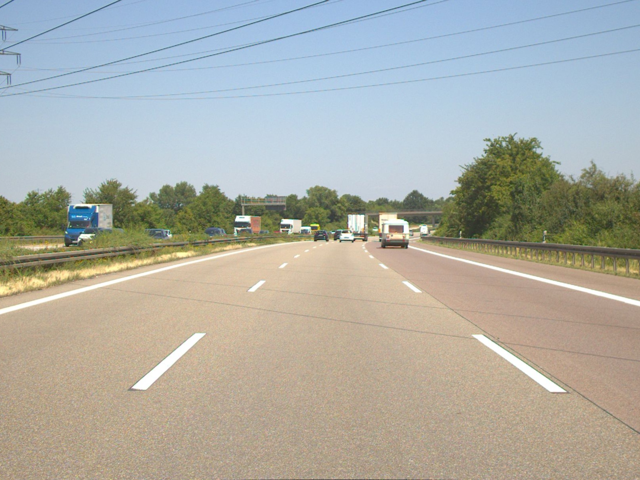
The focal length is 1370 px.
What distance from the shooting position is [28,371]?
14229mm

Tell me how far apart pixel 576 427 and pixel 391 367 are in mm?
4400

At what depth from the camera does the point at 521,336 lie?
60.8 ft

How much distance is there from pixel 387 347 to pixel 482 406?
551 centimetres

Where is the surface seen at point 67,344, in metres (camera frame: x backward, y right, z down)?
(-17.38, -3.19, 1.31)

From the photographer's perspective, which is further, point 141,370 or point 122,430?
point 141,370

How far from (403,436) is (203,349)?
712cm

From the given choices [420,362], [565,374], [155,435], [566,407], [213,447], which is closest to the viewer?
[213,447]

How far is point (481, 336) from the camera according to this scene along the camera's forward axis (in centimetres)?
1858

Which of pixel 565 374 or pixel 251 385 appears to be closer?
pixel 251 385

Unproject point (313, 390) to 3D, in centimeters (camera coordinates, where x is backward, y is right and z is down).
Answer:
(-1262, -6, 138)

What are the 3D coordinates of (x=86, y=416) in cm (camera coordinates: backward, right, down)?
(-1087, -185, 139)

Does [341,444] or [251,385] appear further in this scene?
[251,385]

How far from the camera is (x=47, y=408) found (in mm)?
11293

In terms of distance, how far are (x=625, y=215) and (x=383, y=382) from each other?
54.6m

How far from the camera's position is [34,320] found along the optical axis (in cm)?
2156

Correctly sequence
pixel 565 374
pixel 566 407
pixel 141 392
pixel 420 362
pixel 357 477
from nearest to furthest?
pixel 357 477 → pixel 566 407 → pixel 141 392 → pixel 565 374 → pixel 420 362

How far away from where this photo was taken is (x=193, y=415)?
1086 centimetres

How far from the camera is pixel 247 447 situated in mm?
9484

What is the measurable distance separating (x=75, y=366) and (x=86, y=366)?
113 mm

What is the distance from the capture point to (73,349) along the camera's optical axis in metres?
16.7

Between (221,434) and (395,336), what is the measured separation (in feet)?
28.3

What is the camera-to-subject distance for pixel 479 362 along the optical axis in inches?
595
